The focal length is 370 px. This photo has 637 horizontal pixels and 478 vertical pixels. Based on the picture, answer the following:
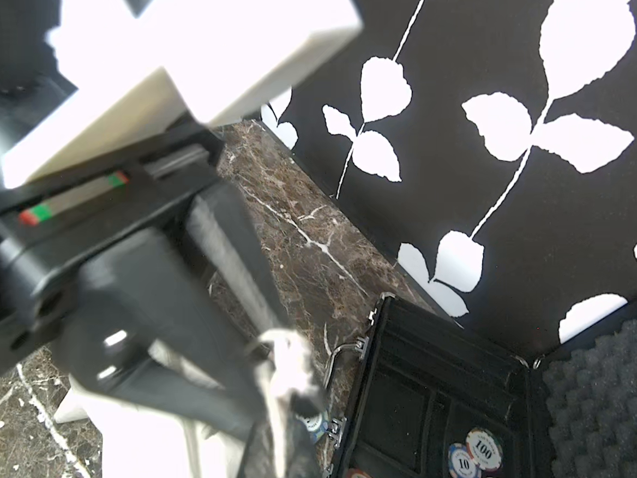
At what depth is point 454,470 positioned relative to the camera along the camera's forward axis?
0.435m

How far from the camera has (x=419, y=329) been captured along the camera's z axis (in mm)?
529

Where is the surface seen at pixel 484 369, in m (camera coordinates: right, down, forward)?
(0.217, 0.161, 0.529)

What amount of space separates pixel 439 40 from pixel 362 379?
414 millimetres

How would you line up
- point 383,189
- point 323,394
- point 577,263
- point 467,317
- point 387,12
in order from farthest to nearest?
point 383,189
point 467,317
point 387,12
point 577,263
point 323,394

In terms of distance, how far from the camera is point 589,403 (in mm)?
435

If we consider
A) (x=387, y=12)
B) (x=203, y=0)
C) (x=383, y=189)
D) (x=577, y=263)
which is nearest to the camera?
(x=203, y=0)

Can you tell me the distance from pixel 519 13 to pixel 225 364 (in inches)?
19.10

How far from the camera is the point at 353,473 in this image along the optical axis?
39.0 cm

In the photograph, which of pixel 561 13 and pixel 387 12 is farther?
pixel 387 12

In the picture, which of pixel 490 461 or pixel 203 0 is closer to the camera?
pixel 203 0

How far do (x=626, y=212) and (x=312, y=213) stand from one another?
403 mm

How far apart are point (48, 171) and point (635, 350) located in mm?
520

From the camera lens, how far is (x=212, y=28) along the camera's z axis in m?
0.058

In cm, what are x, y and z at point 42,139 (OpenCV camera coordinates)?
(-7.7, -2.6, 9.2)

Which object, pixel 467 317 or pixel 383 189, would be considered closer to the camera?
pixel 467 317

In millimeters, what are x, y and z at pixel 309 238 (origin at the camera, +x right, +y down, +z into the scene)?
(-18, -1, 613)

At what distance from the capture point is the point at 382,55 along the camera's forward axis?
56.4 cm

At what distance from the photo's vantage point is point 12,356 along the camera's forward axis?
4.15 inches

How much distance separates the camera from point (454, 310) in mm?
618

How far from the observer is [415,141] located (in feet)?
1.880

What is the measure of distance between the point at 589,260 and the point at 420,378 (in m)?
0.231

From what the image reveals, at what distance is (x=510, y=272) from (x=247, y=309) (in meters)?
0.496
